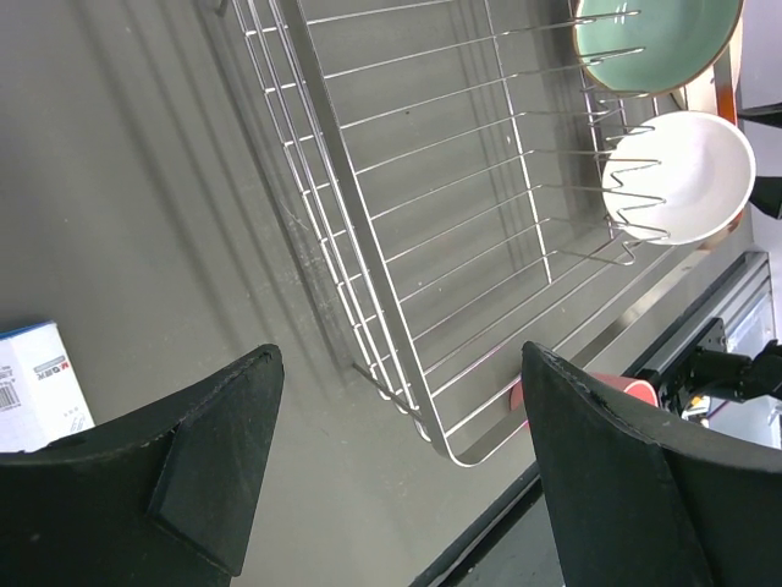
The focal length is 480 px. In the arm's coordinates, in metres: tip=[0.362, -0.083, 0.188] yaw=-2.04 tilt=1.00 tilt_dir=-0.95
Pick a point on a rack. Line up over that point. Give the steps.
Rack: at (367, 245)
Spot straight below the gripper: (243, 320)
Offset right in the picture ≈ 0.025 m
Offset up in the picture ≈ 0.039 m
Picture right, in the arm's axes = (cos(yaw), sin(yaw)) = (cos(-2.04), sin(-2.04)) = (-0.452, -0.892)
Picture up, in the arm's axes = (-sin(yaw), cos(yaw)) = (0.892, -0.452)
Move = offset right · picture right + offset up · picture up = 0.025 · (-0.452, -0.892) + 0.039 · (0.892, -0.452) = (0.023, -0.040) m
Target = tip + move = (0.362, -0.083) + (0.023, -0.040) = (0.385, -0.123) m
Distance to move = √(0.023² + (-0.040)²) = 0.046 m
Already lined up (within 0.02 m)? 0.046 ≥ 0.02, so no
